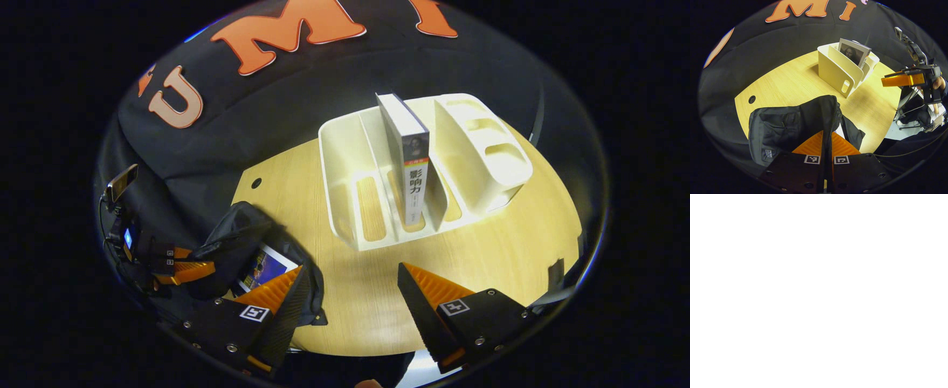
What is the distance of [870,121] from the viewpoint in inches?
13.16

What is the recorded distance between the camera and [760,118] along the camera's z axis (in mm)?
277

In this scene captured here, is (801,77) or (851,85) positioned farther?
(801,77)

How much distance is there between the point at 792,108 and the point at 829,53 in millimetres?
354

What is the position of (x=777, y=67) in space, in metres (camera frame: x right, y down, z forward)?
(-0.299, -0.236, 0.528)

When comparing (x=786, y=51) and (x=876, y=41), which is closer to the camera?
(x=786, y=51)

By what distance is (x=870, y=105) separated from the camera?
0.379 m

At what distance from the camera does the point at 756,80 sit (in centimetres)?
47.0

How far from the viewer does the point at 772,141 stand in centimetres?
24.9

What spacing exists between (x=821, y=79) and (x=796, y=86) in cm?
14.3

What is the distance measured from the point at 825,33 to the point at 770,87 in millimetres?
598

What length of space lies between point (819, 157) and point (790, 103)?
1.147 feet

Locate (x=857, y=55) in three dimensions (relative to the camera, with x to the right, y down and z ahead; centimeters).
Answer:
(17.2, -21.6, 32.0)

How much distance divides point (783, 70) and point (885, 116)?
0.686m

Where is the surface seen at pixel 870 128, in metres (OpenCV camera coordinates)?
(0.233, 0.161, 0.316)

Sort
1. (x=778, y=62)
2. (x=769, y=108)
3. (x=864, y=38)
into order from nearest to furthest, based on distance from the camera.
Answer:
(x=769, y=108)
(x=778, y=62)
(x=864, y=38)

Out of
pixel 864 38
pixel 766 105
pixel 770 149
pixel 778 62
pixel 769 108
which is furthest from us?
pixel 864 38

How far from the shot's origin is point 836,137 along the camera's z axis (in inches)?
4.40

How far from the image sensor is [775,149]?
233 millimetres

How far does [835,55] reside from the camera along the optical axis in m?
0.382

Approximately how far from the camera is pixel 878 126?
0.315 meters

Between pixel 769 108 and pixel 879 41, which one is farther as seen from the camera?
pixel 879 41

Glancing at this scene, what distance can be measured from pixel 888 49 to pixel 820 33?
855mm
